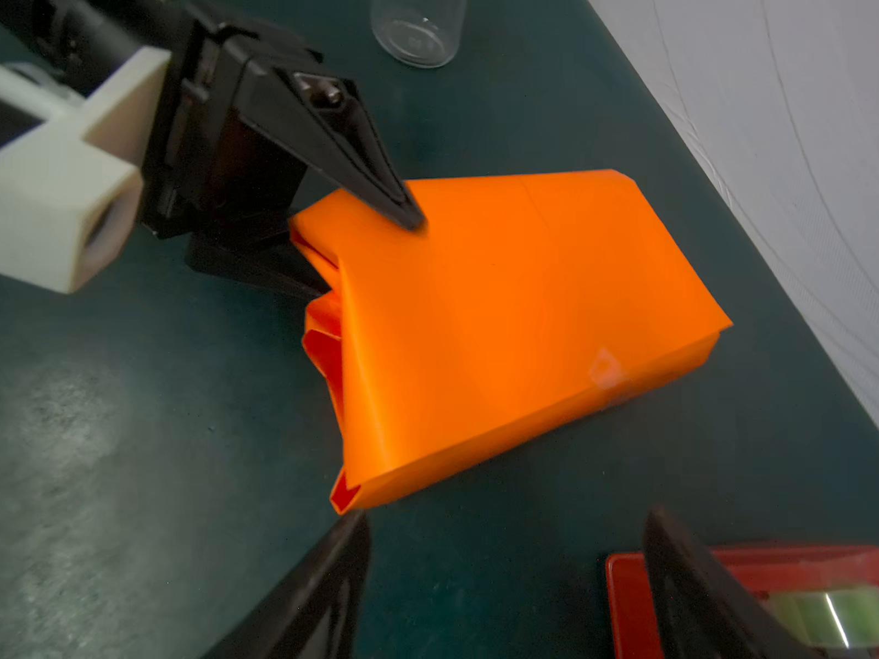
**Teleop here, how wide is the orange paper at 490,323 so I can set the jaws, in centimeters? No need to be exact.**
about 14 cm

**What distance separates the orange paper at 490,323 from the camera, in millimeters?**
about 177 mm

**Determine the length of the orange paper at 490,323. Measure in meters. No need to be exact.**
about 0.22 m

